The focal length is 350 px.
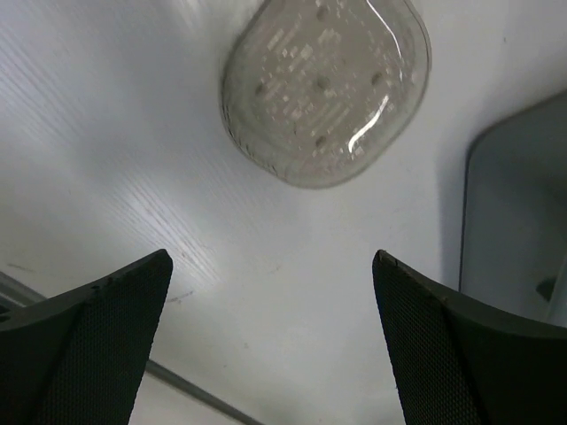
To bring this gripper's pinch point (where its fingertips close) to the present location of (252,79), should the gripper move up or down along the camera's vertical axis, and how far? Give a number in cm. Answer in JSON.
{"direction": "up", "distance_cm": 10.7}

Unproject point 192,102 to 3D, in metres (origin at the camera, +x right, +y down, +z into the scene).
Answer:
(-0.060, -0.075, 0.229)

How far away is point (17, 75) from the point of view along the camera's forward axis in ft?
0.632

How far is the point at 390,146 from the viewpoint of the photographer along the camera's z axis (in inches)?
11.84

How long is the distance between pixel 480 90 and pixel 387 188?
113mm

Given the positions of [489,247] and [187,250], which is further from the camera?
[489,247]

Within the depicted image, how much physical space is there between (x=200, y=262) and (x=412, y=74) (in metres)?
0.233

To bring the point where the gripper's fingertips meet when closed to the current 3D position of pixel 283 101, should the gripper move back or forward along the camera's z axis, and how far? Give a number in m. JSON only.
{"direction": "forward", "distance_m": 0.096}

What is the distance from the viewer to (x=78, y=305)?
0.281 ft

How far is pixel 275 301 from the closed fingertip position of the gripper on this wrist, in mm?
237

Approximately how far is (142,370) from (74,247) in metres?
0.183

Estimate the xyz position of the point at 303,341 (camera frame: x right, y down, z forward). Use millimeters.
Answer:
(25, 158, 437)

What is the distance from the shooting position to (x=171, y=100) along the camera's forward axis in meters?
0.225

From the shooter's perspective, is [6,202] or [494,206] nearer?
[6,202]

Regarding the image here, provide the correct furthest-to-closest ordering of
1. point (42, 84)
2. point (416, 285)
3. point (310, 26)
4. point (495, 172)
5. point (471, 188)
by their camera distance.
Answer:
1. point (471, 188)
2. point (495, 172)
3. point (310, 26)
4. point (42, 84)
5. point (416, 285)

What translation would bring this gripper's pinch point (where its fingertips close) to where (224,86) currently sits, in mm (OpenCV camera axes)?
(-33, -102, 78)

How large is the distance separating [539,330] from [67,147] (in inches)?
9.95

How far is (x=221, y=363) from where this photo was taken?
41.0cm

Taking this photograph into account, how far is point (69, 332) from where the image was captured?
79 millimetres

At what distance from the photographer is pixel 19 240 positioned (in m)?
0.247

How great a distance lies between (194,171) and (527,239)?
0.874ft

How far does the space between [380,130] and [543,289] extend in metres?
0.183

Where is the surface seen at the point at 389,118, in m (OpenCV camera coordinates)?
(0.086, -0.079, 0.281)

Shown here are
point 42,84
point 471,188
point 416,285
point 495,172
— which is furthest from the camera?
point 471,188

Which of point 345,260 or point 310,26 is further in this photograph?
point 345,260

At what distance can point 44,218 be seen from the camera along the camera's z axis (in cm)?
24.3

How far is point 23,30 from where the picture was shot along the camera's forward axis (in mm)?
183
